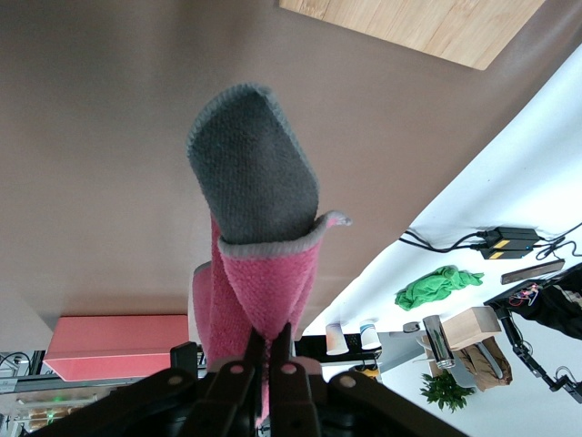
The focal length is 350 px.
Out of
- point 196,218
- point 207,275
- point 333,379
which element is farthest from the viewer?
point 196,218

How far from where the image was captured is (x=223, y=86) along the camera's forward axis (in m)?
0.365

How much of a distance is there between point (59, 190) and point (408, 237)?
1.981 feet

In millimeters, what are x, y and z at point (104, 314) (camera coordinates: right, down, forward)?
(-445, 216, 822)

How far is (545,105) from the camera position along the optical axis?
0.461 m

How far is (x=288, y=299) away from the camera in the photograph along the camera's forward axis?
0.464 feet

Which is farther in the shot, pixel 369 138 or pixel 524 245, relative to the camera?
pixel 524 245

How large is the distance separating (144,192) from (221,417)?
17.66 inches

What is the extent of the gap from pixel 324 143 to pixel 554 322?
1.133 m

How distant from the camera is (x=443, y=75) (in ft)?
1.281

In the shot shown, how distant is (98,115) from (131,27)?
0.361 feet

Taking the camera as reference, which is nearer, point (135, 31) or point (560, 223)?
point (135, 31)

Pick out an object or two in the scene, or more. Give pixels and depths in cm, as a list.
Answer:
- cloth [259, 274]: 13.5 cm

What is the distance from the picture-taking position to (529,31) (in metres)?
0.361

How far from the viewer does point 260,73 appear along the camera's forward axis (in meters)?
0.359

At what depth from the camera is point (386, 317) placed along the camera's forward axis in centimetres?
118.2

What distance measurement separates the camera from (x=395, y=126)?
1.468 ft

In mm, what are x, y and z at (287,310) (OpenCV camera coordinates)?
(-2, 36, 144)
